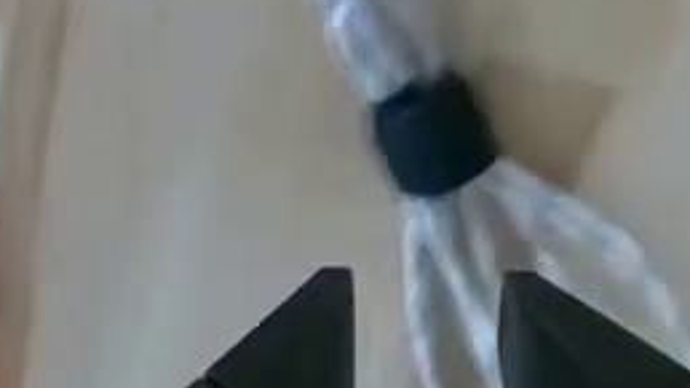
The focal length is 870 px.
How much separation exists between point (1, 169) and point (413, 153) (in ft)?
0.28

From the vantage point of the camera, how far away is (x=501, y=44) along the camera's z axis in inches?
7.19

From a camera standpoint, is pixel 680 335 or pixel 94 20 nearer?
pixel 94 20

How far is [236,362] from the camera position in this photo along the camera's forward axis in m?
0.08

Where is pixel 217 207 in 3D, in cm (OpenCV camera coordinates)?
(-2.7, 0.3, 18.5)

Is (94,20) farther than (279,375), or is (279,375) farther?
(94,20)

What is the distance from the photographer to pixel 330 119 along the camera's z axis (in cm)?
18.3

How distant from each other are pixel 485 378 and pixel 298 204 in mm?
57

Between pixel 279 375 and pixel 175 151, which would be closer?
pixel 279 375

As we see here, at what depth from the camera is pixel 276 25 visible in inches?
6.99

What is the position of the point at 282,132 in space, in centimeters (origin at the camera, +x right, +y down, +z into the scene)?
(-1.3, -1.3, 18.3)

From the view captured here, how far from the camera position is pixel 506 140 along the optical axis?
7.39 inches

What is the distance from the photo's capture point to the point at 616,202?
19.3cm

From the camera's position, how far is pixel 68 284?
0.609ft

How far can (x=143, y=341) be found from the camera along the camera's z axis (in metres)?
0.19

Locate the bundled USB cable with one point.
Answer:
(410,143)

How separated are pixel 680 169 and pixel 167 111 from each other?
11.3cm
